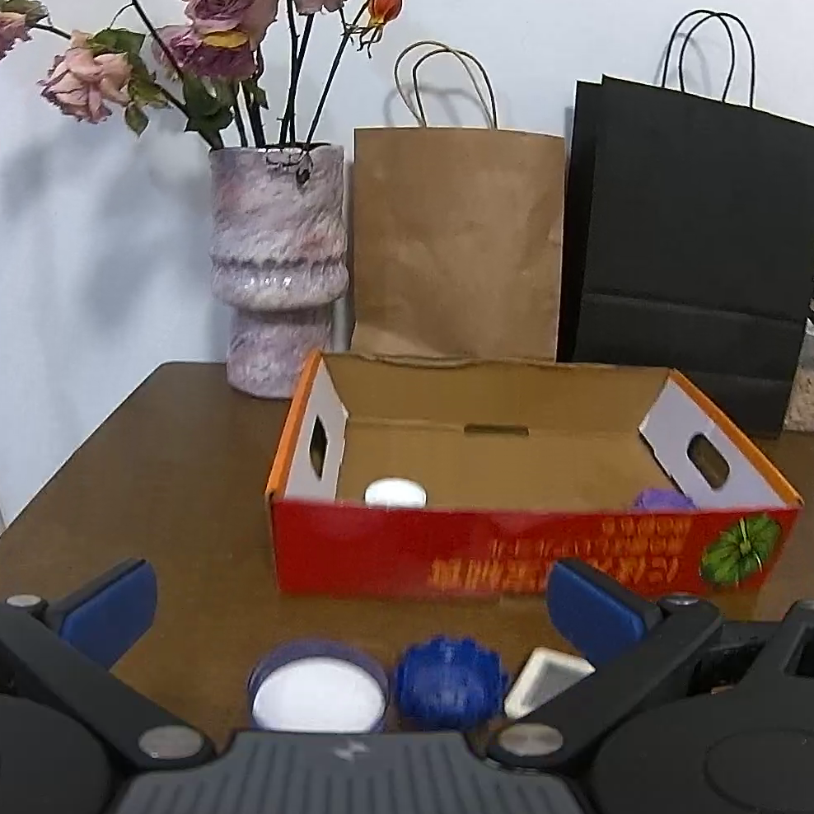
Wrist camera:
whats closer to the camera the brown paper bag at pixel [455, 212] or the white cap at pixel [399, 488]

I'd say the white cap.

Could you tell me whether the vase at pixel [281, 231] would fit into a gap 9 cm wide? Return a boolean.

false

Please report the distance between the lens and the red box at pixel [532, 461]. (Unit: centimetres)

Roughly 49.3 cm from the viewpoint.

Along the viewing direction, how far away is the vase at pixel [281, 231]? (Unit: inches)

Roughly 20.0 in.

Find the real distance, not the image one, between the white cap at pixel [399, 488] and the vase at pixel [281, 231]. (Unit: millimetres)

My estimate is 243 mm.

